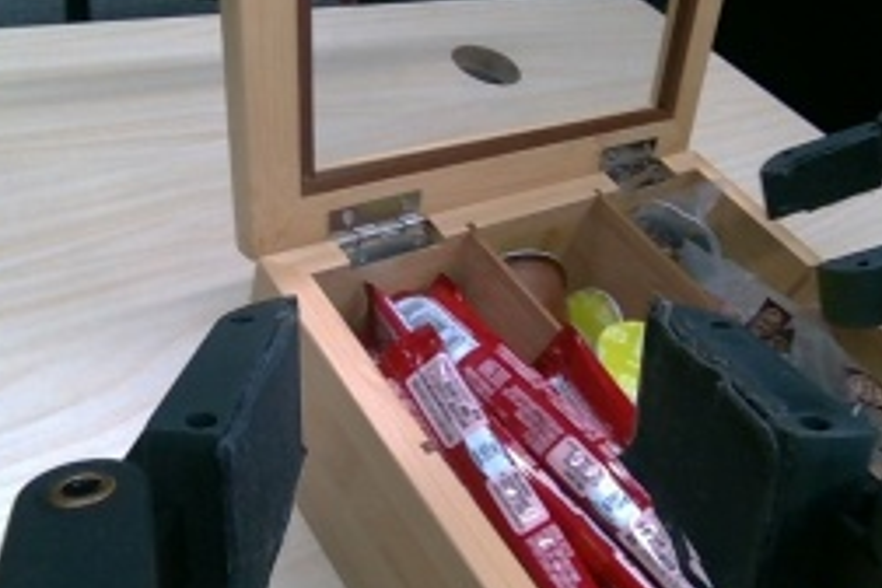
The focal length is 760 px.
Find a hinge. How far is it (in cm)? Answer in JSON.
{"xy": [379, 229], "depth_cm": 25.9}
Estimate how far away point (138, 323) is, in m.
0.30
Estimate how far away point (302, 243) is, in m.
0.25
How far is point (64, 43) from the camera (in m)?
0.41
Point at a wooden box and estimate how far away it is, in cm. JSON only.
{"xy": [509, 190], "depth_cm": 29.3}
